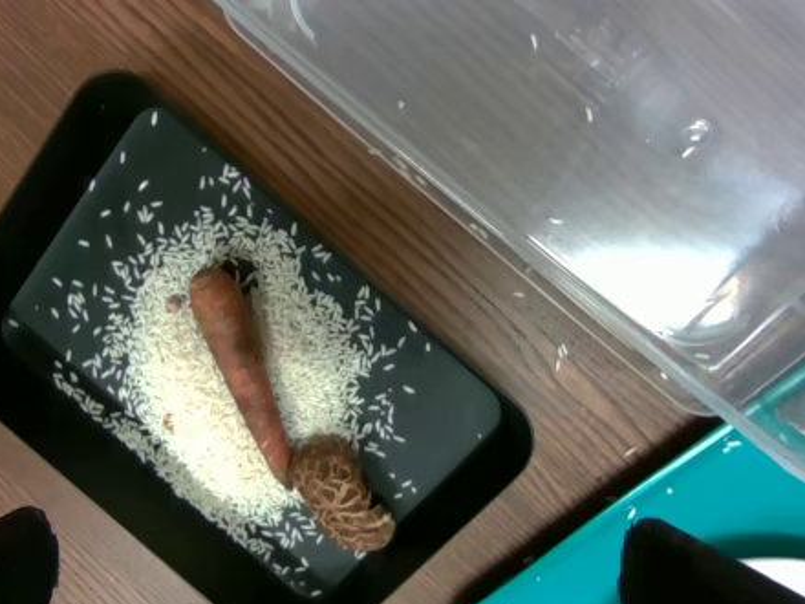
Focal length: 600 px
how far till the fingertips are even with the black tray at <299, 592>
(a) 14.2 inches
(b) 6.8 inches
b
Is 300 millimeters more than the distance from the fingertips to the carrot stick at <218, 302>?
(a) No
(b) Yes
b
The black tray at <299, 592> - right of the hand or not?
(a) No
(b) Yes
a
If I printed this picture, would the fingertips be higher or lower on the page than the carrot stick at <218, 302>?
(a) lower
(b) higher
a
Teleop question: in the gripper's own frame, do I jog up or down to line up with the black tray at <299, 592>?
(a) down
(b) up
a
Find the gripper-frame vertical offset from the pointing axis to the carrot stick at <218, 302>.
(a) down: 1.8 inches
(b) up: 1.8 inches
a
